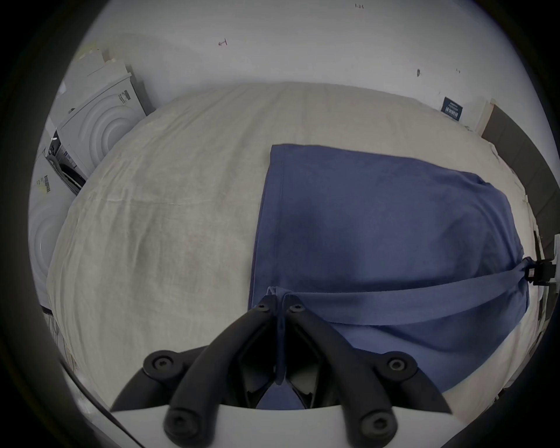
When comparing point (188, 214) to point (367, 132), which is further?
point (367, 132)

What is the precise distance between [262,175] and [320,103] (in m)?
0.320

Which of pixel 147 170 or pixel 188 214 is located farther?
pixel 147 170

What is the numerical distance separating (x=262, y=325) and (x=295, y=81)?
89.2 centimetres

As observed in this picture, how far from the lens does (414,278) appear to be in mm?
123

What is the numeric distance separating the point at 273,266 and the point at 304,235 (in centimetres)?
4.2

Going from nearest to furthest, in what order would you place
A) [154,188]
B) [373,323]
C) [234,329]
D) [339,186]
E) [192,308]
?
1. [234,329]
2. [373,323]
3. [192,308]
4. [339,186]
5. [154,188]

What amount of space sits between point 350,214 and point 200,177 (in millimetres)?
206

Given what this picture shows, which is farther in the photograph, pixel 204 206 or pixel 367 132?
pixel 367 132

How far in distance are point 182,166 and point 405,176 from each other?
1.156ft

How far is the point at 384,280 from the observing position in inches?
4.98

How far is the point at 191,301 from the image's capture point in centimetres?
13.5

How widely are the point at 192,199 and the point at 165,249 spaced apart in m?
0.074

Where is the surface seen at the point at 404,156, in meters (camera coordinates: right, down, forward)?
(0.215, -0.119, 0.219)

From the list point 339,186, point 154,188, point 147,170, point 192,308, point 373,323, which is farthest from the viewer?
point 147,170

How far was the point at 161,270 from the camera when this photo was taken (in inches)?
5.95

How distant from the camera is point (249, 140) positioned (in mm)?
255

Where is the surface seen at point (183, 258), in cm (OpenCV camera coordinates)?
(-10.6, 3.7, 15.7)

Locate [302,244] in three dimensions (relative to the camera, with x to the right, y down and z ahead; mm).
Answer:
(21, 19, 154)

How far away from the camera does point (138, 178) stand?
0.245 m

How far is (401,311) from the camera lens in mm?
104

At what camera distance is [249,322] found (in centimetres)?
7.4

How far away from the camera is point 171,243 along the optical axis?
0.550ft
